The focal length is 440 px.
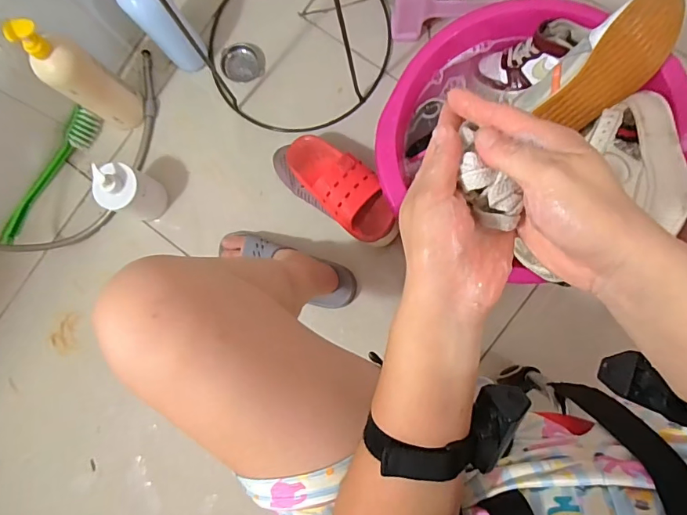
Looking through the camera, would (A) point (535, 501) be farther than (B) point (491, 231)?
Yes

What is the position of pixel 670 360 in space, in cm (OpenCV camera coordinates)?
(19.0, 6.0, 25.6)

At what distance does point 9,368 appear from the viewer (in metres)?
0.898

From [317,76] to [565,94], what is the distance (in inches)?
17.62

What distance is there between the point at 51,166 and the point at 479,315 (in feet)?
3.072

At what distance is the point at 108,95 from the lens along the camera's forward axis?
826mm

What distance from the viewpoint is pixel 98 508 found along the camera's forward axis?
81.9 centimetres

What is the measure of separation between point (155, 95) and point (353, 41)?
40.6cm

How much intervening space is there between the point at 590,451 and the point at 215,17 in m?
0.952

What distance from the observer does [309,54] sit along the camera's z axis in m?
0.871

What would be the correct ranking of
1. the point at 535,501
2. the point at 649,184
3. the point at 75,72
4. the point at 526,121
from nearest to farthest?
1. the point at 526,121
2. the point at 535,501
3. the point at 649,184
4. the point at 75,72

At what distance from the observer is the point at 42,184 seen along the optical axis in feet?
2.961

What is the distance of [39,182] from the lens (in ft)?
2.951

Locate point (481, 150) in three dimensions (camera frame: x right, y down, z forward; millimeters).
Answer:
(86, -66, 282)

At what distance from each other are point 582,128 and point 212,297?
0.571m

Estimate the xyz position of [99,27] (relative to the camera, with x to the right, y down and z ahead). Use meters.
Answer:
(-0.447, -0.420, 0.839)

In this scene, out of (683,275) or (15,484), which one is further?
(15,484)

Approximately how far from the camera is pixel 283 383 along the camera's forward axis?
0.359 metres

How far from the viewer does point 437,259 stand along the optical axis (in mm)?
265

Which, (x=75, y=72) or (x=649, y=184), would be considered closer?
(x=649, y=184)

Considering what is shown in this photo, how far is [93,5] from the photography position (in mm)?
808

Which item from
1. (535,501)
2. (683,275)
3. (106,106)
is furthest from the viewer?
(106,106)

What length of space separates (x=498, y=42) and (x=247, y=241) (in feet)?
1.692
